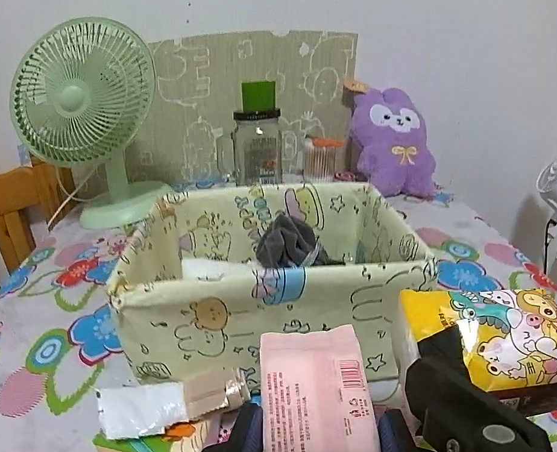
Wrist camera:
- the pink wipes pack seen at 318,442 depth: 10 cm
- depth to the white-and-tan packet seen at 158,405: 19 cm
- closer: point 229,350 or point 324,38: point 229,350
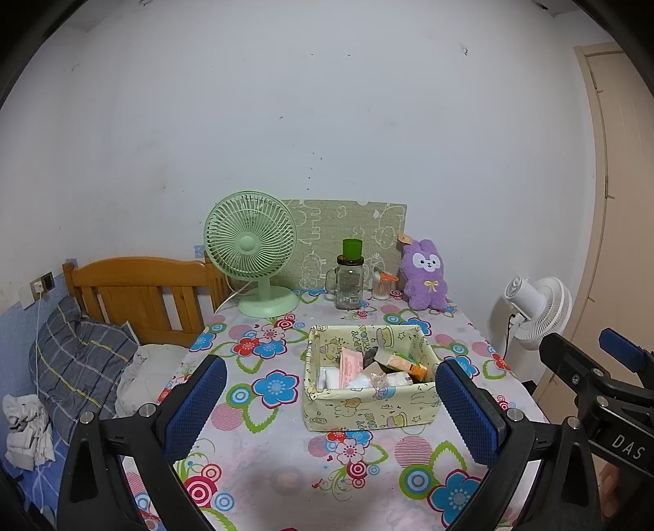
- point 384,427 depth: 33 cm
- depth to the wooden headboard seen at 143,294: 78 cm
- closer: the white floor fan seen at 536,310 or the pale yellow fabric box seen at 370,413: the pale yellow fabric box
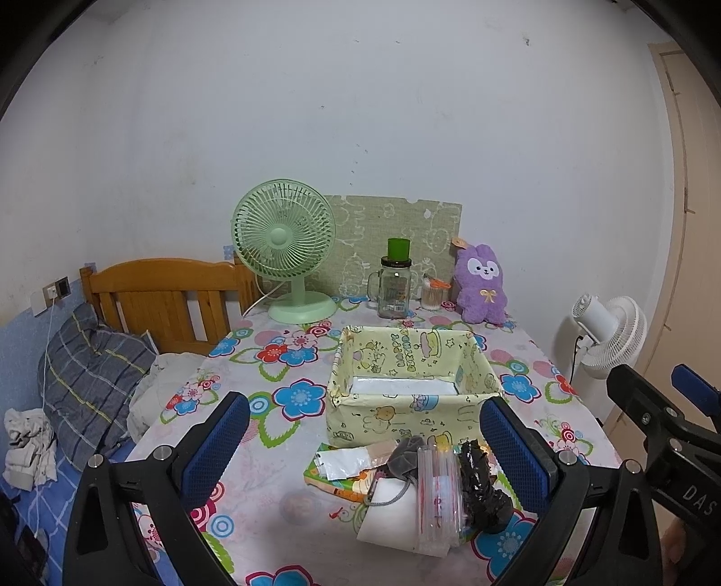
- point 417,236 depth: 74 cm
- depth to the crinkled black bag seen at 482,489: 21 cm
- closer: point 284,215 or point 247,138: point 284,215
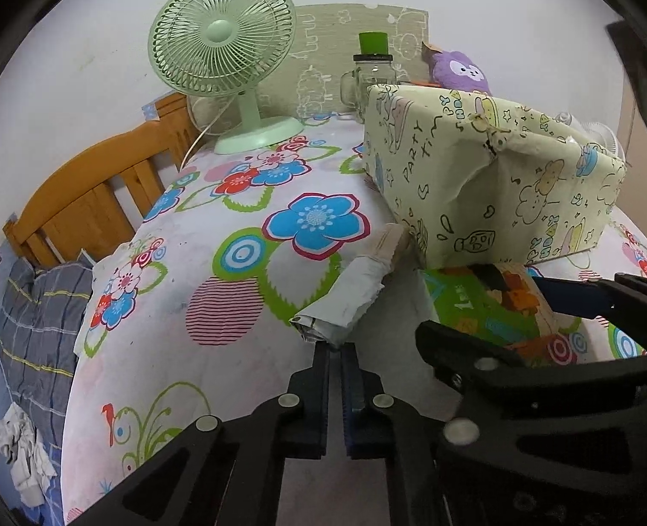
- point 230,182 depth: 31 cm
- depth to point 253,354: 14 cm
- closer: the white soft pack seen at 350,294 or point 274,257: the white soft pack seen at 350,294
